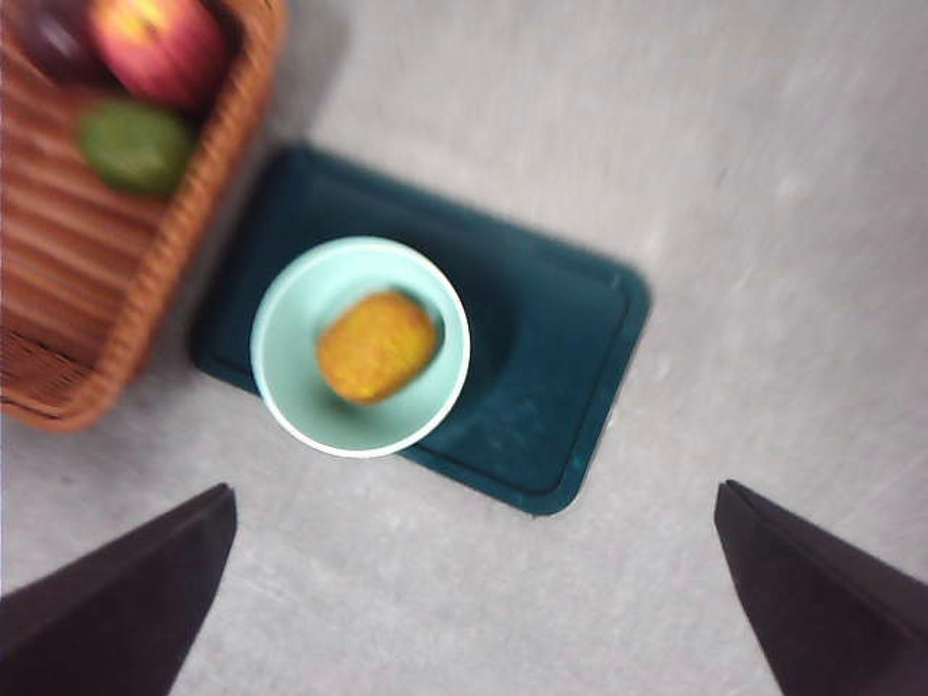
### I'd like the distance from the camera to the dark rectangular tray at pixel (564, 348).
Approx. 0.405 meters

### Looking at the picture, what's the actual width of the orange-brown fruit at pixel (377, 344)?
Approx. 0.070 meters

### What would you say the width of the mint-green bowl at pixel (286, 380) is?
Approx. 0.122 meters

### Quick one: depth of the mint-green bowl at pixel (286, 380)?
Approx. 0.375 meters

